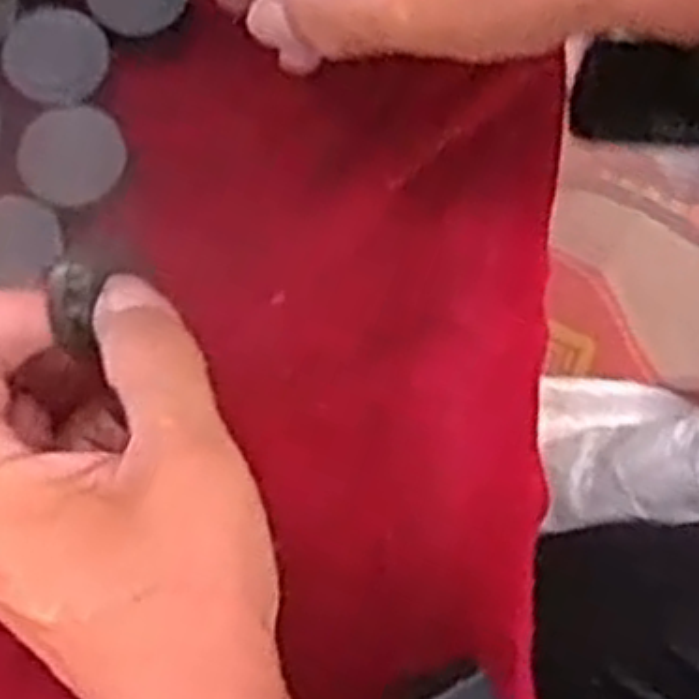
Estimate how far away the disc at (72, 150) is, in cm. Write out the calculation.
Edges: (16, 156), (127, 156)
Actual span ~ 3.4 cm
Span in pixels = 127 - 16 = 111 px
Focal length ~ 1310 px
Depth = focal length * actual span / span in pixels = 1310 * 3.4 / 111 = 40.1 cm
